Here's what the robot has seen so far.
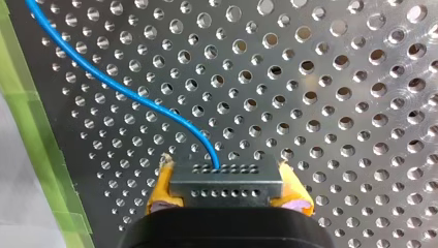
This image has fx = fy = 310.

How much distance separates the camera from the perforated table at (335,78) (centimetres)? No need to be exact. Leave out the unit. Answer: 19
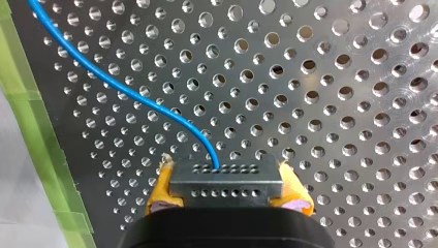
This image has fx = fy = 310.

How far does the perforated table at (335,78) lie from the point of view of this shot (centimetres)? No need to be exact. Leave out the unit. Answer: 20
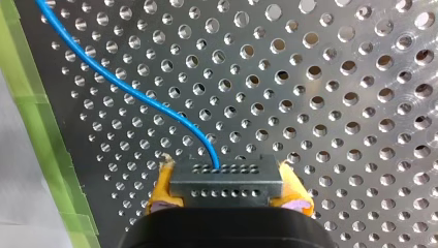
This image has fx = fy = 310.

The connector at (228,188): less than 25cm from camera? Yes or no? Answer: Yes.
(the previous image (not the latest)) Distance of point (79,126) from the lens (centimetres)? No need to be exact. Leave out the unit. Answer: 27
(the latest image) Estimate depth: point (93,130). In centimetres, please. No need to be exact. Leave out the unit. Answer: 27
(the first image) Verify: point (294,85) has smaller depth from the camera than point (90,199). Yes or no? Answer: Yes.
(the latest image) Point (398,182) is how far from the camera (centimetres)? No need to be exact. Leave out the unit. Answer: 21
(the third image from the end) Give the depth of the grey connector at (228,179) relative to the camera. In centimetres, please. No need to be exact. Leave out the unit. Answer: 11
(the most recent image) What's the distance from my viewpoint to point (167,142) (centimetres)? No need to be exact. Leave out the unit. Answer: 26
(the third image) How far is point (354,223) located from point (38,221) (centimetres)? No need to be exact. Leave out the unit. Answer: 33
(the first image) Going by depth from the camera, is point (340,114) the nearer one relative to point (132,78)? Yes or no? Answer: Yes.
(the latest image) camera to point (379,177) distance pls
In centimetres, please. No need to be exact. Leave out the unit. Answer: 21
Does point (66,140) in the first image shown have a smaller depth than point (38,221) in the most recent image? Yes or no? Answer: Yes.
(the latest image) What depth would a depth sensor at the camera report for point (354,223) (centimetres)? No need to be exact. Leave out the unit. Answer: 24
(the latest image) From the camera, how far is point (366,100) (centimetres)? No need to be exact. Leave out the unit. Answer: 20
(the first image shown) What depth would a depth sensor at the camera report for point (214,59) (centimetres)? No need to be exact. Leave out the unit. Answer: 21
